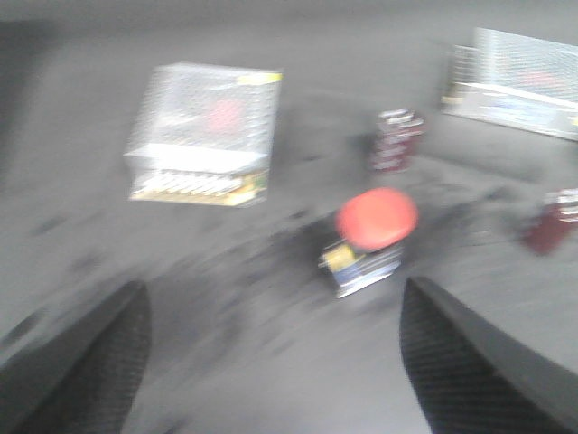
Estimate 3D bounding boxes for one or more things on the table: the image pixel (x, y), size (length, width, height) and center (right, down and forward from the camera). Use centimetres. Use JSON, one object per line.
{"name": "dark red can", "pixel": [399, 131], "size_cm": [3.4, 2.6, 5.2], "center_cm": [9.0, -6.1, 38.3]}
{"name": "clear plastic box", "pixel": [203, 134], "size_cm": [16.7, 12.9, 4.0], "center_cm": [-7.7, -9.2, 40.0]}

